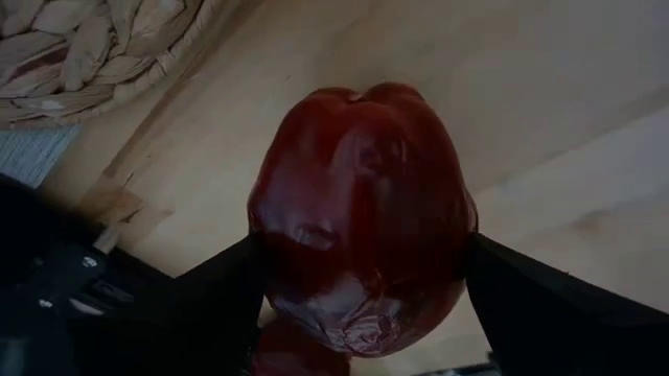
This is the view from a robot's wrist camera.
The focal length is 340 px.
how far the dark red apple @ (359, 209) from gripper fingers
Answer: roughly 28 millimetres
